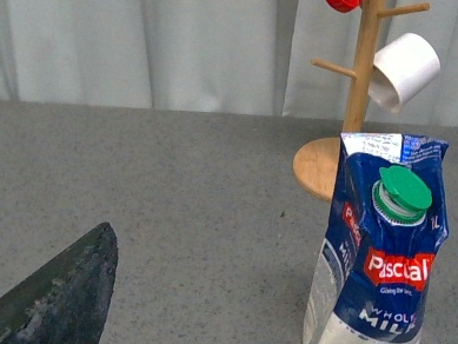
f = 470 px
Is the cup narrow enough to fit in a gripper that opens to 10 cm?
Yes.

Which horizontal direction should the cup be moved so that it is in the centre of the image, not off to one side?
left

